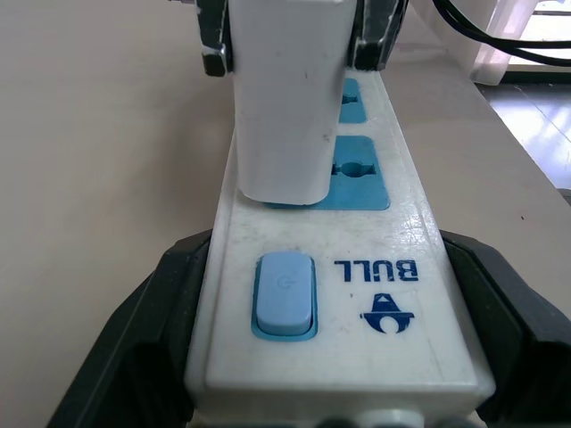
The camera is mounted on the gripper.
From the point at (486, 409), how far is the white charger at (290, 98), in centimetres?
7 centimetres.
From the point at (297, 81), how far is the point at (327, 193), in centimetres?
3 centimetres.
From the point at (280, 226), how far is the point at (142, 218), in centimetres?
7 centimetres.
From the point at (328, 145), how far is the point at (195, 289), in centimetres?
4 centimetres.
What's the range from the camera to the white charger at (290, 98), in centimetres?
7 centimetres.
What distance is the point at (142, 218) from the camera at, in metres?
0.13 metres.
